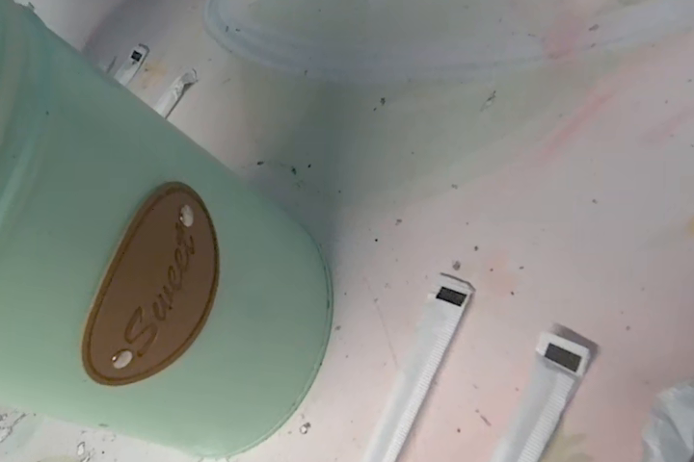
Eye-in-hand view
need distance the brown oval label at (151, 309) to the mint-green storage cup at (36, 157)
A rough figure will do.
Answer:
The direct distance between the brown oval label at (151, 309) and the mint-green storage cup at (36, 157) works out to 5 centimetres.
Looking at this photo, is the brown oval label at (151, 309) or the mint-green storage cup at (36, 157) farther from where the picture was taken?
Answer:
Comparing the brown oval label at (151, 309) with the mint-green storage cup at (36, 157), the object at greater depth is the brown oval label.
